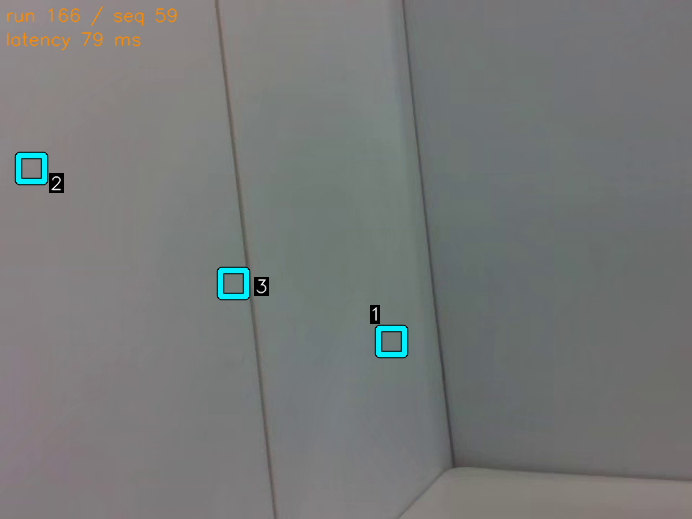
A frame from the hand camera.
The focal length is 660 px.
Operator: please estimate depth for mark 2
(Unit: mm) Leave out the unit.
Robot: 369
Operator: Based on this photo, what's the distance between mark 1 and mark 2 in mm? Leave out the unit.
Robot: 466
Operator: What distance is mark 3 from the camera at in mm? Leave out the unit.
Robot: 510
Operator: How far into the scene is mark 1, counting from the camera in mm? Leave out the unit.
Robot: 748
